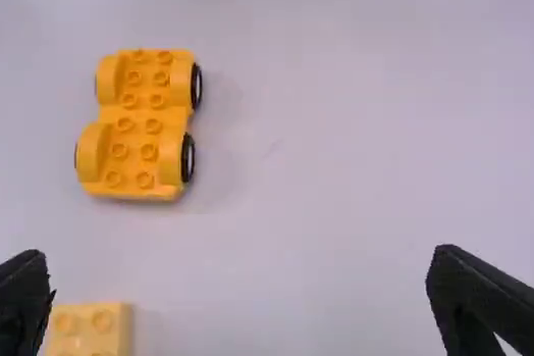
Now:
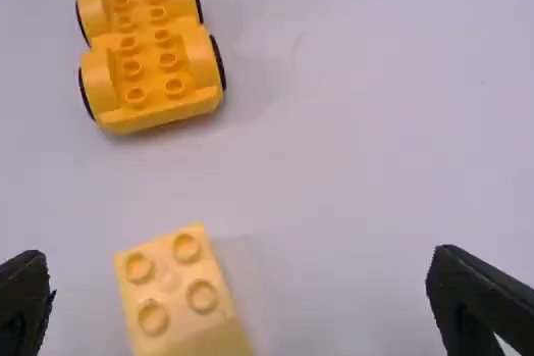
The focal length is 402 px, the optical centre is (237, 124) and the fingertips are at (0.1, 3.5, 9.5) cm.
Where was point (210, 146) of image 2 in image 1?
[165, 226]
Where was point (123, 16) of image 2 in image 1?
[130, 94]
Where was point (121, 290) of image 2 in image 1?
[50, 336]
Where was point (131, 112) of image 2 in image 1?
[107, 189]
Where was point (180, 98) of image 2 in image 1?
[145, 189]
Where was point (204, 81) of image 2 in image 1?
[165, 179]
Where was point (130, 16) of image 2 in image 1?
[135, 96]
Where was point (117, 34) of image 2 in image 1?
[121, 108]
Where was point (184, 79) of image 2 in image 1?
[152, 173]
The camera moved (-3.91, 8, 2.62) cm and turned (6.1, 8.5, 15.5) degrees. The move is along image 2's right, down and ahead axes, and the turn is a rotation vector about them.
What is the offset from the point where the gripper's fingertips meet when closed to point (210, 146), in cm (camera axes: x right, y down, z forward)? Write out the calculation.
In image 1: (165, 226)
Lens distortion: small
Without the rotation = (165, 226) rotated by (-6.1, -8.5, -15.5) degrees = (137, 302)
Parallax in y = 302 − 146 = 156 px
Pixels from centre = 302 − 124 = 178 px
Depth = (focal length × move down − pixels from centre × move ahead) / parallax = (402 × 8 − 178 × 2.62) / 156 = (3216 − 466.36) / 156 = 2749.64 / 156 = 17.6 cm
Right of the camera = (x − centre x) × depth / focal length = (210 − 237) × 17.6 / 402 = -1.2 cm
Down from the camera = (y − centre y) × depth / focal length = (146 − 124) × 17.6 / 402 = 1.0 cm
From the fingertips = (right, down, depth) − fingertips = (-1.2, 1.0, 17.6) − (0.1, 3.5, 9.5) = (-1.3, -2.5, 8.1) cm
Between the fingers? no
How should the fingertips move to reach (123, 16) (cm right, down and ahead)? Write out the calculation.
In image 1: (130, 94)
Lens distortion: small
Without the rotation = (130, 94) rotated by (-6.1, -8.5, -15.5) degrees = (65, 176)
Parallax in y = 176 − 16 = 160 px
Pixels from centre = 176 − 124 = 52 px
Depth = (focal length × move down − pixels from centre × move ahead) / parallax = (402 × 8 − 52 × 2.62) / 160 = (3216 − 136.24) / 160 = 3079.76 / 160 = 19.2 cm
Right of the camera = (x − centre x) × depth / focal length = (123 − 237) × 19.2 / 402 = -5.4 cm
Down from the camera = (y − centre y) × depth / focal length = (16 − 124) × 19.2 / 402 = -5.2 cm
From the fingertips = (right, down, depth) − fingertips = (-5.4, -5.2, 19.2) − (0.1, 3.5, 9.5) = (-5.5, -8.7, 9.7) cm
Between the fingers? no
